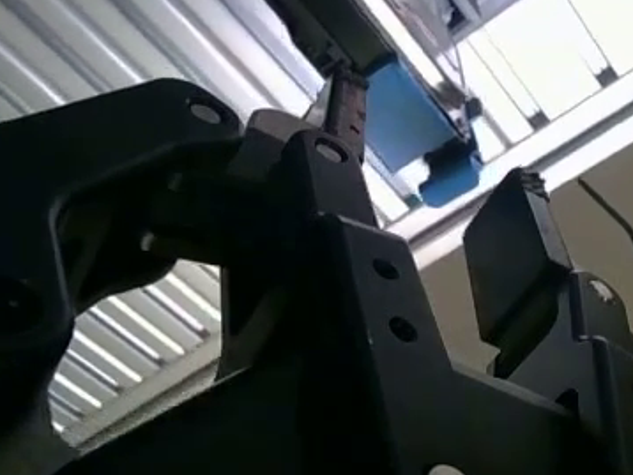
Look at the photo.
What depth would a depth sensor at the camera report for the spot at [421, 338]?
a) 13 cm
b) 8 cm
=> b
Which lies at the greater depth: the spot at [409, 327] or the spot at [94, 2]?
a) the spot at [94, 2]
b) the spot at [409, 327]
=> a
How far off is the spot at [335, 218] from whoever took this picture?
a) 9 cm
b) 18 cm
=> a
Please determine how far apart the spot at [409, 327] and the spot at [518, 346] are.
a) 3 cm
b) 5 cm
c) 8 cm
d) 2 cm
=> b
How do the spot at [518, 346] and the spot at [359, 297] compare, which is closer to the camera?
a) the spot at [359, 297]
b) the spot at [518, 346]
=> a
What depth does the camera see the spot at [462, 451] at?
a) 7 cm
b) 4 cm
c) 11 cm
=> a
